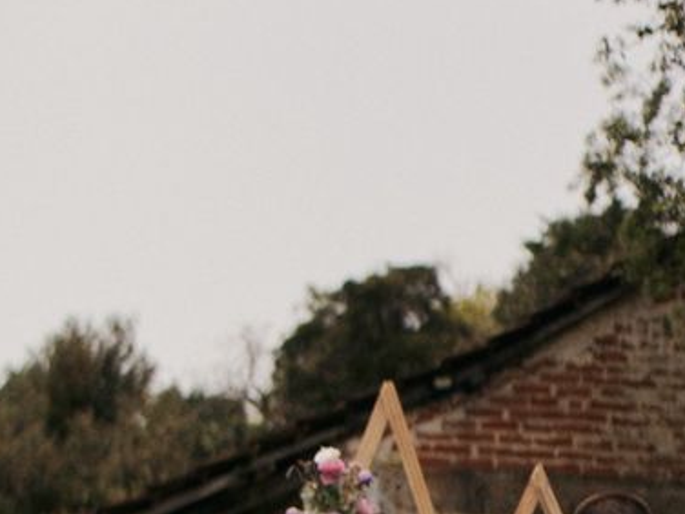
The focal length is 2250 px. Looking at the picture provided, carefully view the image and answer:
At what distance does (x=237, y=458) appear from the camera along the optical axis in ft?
50.3

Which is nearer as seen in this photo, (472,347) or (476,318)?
(472,347)

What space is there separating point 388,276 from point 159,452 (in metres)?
6.89

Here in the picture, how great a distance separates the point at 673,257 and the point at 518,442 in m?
1.74

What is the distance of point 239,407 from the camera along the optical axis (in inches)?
1694

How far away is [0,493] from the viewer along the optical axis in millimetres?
38915

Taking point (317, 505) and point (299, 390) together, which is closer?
point (317, 505)

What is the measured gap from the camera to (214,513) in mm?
15487

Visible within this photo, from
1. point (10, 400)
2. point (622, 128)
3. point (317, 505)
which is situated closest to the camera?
point (317, 505)

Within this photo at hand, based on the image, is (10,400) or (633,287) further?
(10,400)

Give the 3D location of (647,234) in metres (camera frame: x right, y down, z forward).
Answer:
(2.16, -0.16, 15.87)

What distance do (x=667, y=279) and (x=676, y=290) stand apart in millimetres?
896

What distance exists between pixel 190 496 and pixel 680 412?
12.6ft

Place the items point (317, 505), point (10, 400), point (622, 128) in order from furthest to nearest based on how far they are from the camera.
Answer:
point (10, 400), point (622, 128), point (317, 505)

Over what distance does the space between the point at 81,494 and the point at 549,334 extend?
74.6 ft

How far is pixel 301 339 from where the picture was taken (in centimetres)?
4253

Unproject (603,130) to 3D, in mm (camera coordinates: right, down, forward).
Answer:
(1855, -899, 15920)

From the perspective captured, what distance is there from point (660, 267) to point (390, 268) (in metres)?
27.1

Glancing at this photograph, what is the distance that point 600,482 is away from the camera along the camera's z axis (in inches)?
644

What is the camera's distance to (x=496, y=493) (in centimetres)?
1606

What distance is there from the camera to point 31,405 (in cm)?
4079

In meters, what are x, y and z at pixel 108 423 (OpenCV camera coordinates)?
(-4.29, 3.06, 41.56)

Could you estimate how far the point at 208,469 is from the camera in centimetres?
1523
